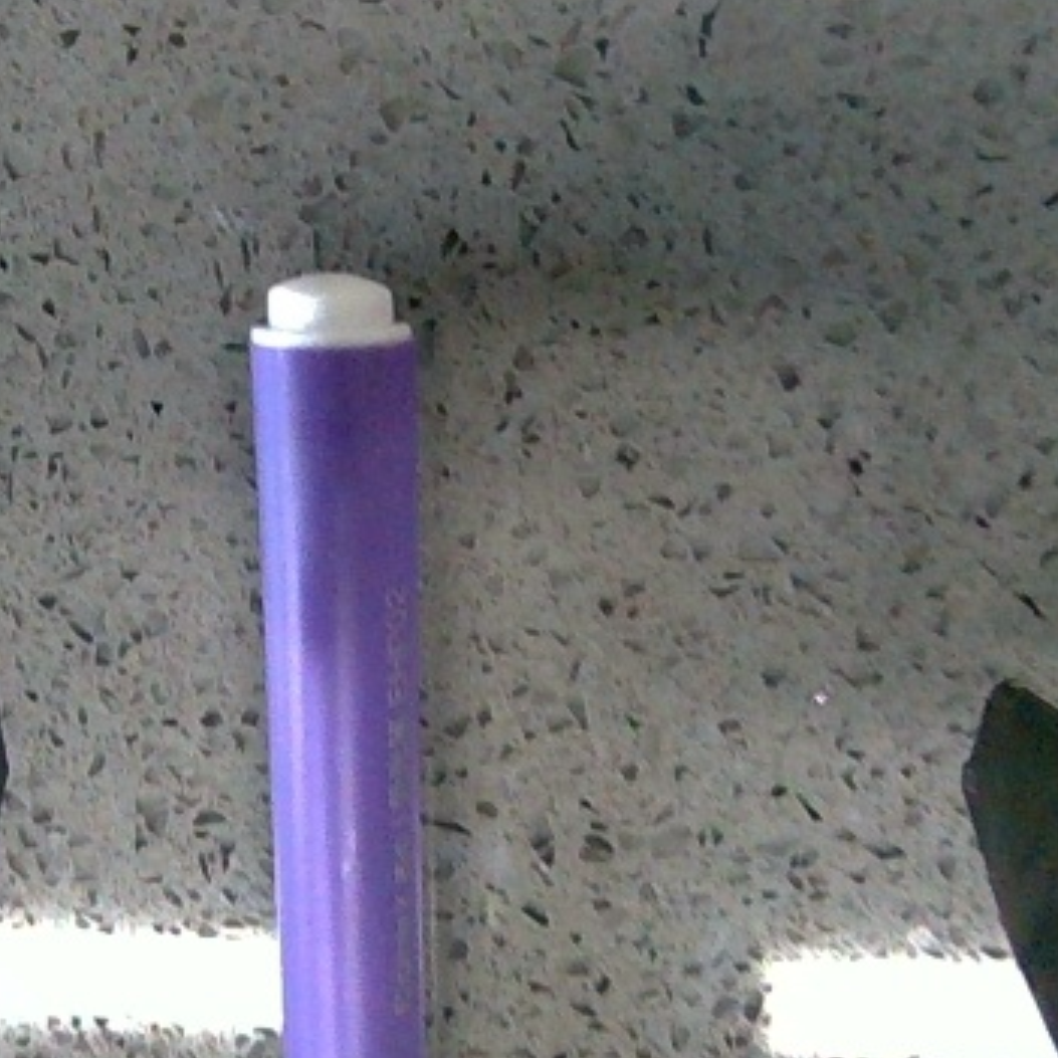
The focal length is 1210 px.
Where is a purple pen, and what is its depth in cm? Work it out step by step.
Position in the image: (333, 348)
Edges: (268, 733), (416, 727)
Span in the image = √((416 - 268)² + (733 - 727)²) = 148 px
Real span ≈ 1.5 cm
Depth = focal length × real span / span in the image = 1210 × 1.5 / 148 = 12.3 cm
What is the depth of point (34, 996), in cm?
14.4
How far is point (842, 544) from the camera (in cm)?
12.0
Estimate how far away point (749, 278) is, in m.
0.12
